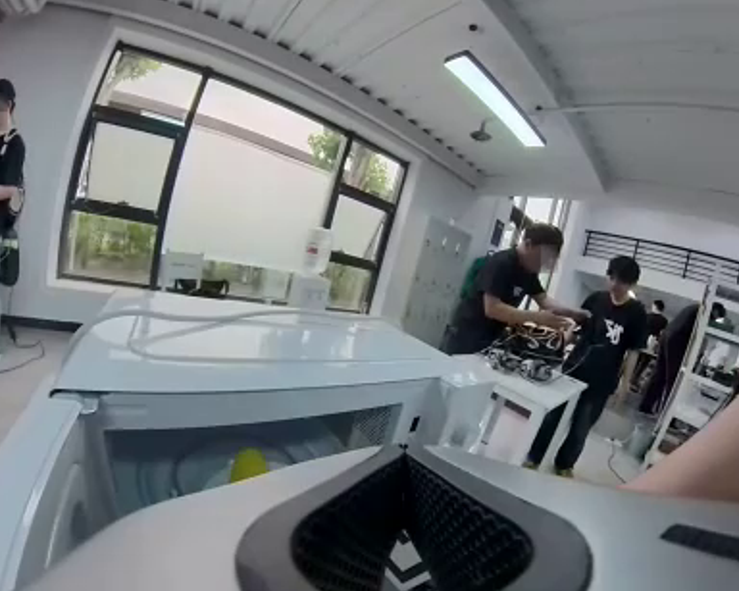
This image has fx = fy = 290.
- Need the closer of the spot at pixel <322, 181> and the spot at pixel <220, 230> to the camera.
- The spot at pixel <220, 230>.
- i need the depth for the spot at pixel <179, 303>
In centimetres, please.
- 35 cm.
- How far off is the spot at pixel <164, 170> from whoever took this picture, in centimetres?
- 243 cm.
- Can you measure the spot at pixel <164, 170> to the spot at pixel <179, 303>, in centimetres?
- 297 cm.
